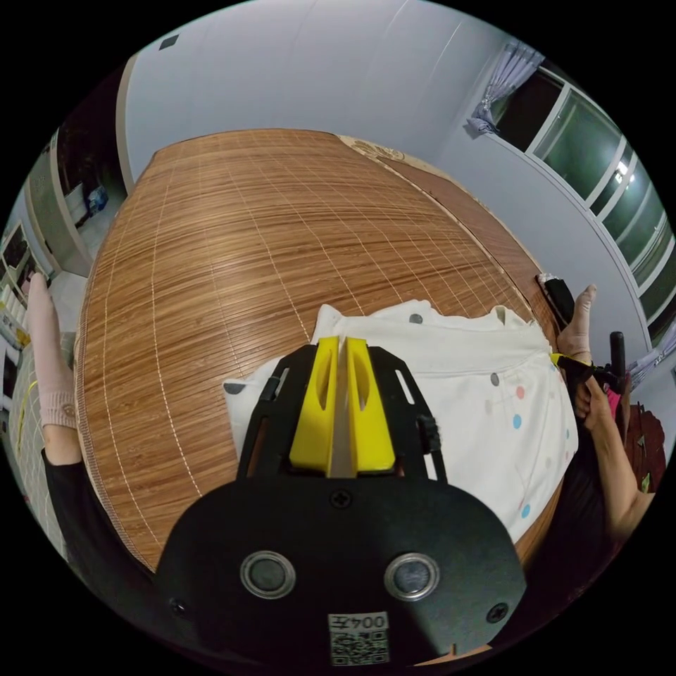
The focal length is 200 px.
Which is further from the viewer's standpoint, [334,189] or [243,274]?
[334,189]

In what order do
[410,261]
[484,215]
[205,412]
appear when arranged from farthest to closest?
[484,215], [410,261], [205,412]

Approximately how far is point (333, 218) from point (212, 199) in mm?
269

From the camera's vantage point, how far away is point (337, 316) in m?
0.255

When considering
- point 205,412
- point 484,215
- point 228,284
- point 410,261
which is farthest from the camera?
point 484,215

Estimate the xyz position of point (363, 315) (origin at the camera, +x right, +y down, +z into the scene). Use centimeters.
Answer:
(2.9, -3.9, 27.0)

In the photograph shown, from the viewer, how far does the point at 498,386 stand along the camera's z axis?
28.3cm

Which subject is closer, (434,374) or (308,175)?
(434,374)

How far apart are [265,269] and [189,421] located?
21.4 cm

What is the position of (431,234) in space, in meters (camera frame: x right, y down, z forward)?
(0.238, -0.293, 0.453)

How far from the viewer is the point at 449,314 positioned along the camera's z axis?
330 millimetres

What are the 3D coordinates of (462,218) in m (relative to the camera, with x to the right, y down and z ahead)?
(0.497, -0.518, 0.636)

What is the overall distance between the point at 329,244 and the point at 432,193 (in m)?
0.736

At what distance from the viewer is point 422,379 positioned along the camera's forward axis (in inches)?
9.70

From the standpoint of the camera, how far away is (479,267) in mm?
466

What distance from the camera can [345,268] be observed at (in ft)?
0.983

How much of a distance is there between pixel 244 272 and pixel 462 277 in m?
0.448

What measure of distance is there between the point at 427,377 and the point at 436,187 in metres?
1.062

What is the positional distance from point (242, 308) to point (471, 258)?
1.929ft

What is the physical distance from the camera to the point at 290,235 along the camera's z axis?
0.300 meters

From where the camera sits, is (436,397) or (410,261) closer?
(436,397)

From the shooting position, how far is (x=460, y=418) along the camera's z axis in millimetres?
236

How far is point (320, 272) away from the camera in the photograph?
0.924 feet
